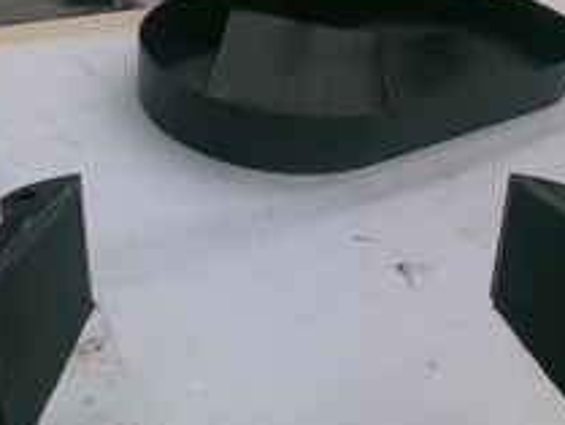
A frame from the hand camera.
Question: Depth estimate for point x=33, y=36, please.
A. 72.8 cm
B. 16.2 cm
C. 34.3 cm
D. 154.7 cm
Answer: C.

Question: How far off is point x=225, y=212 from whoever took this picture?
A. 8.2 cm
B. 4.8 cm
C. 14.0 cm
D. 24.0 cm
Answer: D.

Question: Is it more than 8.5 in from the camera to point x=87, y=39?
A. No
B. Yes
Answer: B.

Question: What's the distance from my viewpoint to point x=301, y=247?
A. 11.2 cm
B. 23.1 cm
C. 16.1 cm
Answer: B.

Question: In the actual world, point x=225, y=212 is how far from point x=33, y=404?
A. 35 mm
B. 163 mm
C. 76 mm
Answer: B.

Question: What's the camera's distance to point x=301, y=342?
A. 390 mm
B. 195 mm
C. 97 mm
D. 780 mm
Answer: B.

